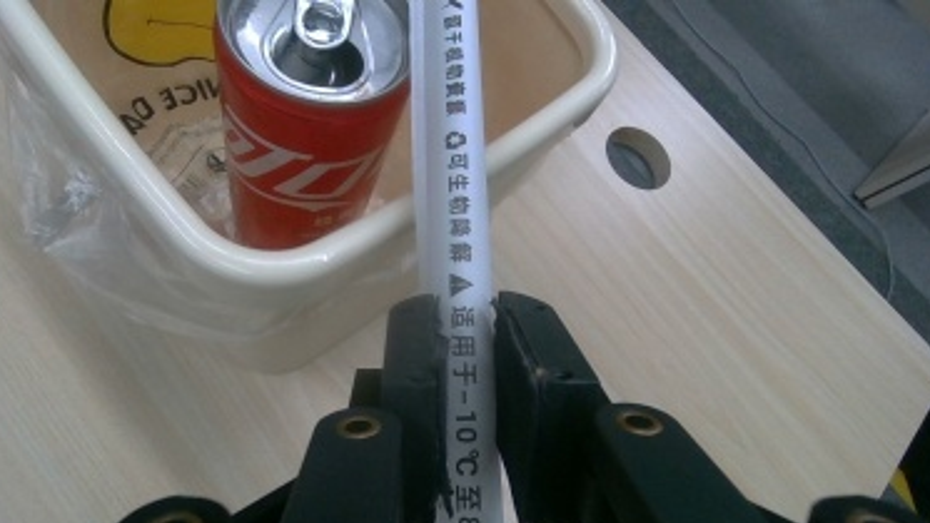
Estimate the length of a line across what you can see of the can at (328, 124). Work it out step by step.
Actual span ≈ 5.0 cm
Endpoints: (225, 124), (395, 124)
Apparent span = 395 − 225 = 170 px
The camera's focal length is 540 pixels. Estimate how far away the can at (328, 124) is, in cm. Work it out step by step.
Distance = focal length × actual span ÷ apparent span = 540 × 5.0 ÷ 170 = 15.9 cm
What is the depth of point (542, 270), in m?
0.32
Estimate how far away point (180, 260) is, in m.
0.13
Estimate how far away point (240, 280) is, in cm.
12.5
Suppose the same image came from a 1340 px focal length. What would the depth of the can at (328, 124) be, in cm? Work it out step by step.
Distance = focal length × actual span ÷ apparent span = 1340 × 5.0 ÷ 170 = 39.4 cm
